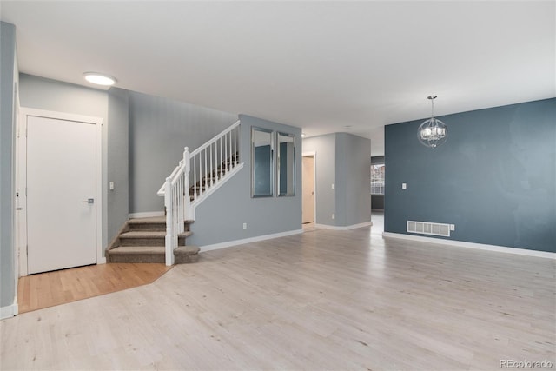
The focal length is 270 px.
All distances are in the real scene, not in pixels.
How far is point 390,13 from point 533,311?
3059 millimetres

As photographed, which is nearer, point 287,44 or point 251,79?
point 287,44

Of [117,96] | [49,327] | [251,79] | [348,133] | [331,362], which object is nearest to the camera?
[331,362]

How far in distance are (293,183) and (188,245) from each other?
9.96 feet

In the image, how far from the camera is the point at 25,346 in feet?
6.56

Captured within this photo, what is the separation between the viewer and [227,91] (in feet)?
13.8

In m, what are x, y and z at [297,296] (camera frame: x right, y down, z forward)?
(0.21, 1.21, 2.88)

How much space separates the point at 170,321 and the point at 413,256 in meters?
3.94

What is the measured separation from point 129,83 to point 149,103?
1807 millimetres

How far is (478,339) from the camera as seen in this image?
6.81 feet

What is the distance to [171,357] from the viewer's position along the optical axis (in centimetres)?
187

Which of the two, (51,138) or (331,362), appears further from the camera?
(51,138)

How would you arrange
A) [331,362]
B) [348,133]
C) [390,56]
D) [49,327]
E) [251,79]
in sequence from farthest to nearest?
[348,133] → [251,79] → [390,56] → [49,327] → [331,362]

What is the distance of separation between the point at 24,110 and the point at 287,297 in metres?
4.15

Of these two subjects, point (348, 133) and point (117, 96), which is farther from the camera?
point (348, 133)

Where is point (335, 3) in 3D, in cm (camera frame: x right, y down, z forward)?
(46, -146, 212)

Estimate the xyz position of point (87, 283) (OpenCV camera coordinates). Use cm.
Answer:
(-234, 121, 327)

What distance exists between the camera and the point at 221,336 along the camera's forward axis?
2.12m

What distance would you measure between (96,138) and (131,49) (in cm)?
189

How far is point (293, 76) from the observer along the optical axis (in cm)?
359

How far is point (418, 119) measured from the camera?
19.6ft

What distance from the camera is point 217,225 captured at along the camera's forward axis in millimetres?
5148

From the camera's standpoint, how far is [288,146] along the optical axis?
6648 mm
